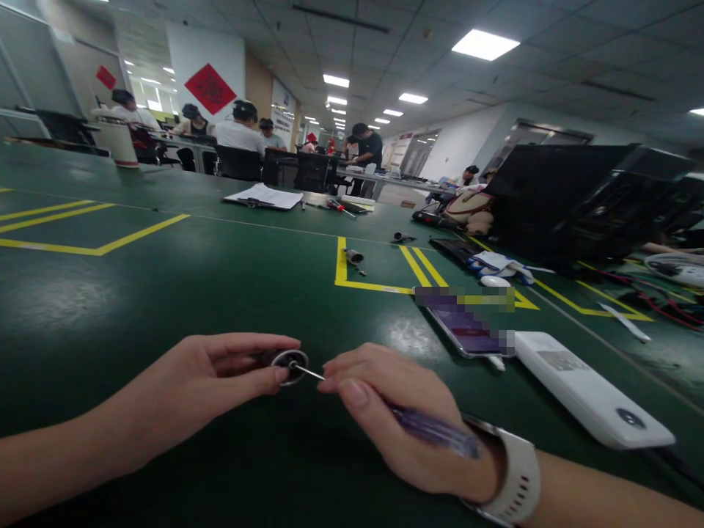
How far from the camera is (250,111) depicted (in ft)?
6.639

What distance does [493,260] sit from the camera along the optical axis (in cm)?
58.3

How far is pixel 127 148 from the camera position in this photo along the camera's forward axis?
815 mm

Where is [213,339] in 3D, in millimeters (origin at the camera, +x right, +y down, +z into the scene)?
(-96, 69, 152)

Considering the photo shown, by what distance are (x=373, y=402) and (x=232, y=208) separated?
73.2 cm

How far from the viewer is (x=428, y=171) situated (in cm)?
756.4

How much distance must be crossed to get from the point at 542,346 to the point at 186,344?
40.5 centimetres

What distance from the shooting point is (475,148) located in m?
5.642

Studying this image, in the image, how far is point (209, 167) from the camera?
2.538 meters

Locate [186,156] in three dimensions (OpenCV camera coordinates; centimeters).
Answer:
(-283.8, -243.5, 371.0)

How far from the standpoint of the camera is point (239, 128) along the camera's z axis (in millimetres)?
2017

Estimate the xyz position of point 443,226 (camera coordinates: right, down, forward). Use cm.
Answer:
(35.1, -19.5, 90.6)

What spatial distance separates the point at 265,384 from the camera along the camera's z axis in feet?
0.474

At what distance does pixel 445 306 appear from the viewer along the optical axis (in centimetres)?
41.0
